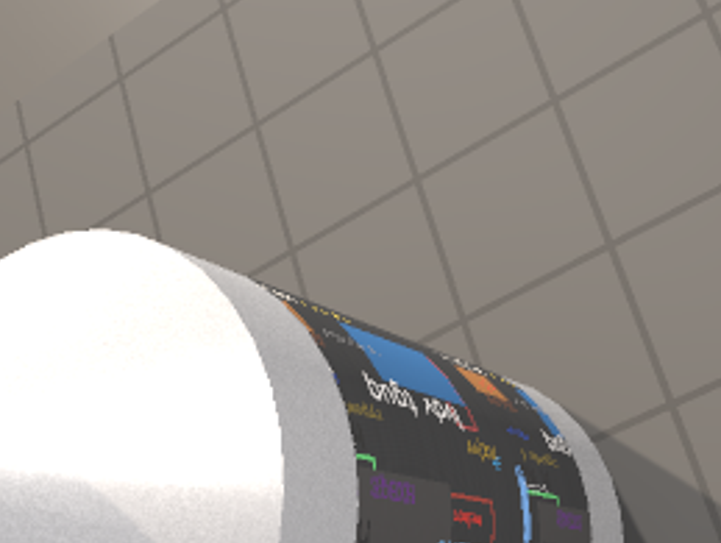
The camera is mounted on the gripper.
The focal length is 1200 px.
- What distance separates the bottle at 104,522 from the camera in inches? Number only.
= 4.6
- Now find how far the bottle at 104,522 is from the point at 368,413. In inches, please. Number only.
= 1.5
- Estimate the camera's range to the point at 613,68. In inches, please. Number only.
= 9.1
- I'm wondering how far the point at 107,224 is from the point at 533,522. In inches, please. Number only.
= 6.1
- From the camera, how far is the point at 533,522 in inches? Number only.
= 6.9
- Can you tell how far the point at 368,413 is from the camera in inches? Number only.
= 5.7
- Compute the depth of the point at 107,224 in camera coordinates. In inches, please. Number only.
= 11.6
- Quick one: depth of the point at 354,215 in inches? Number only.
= 10.0
